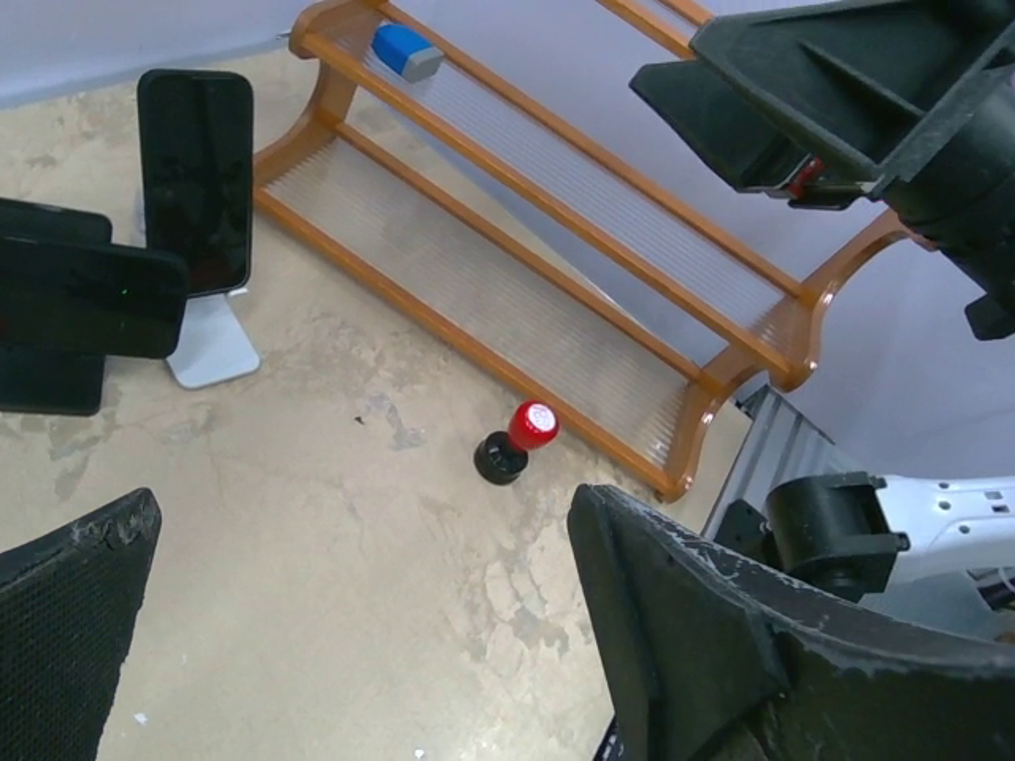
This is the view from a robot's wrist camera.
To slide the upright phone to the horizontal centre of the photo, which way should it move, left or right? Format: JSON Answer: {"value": "right"}
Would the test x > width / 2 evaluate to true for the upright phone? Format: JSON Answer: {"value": "no"}
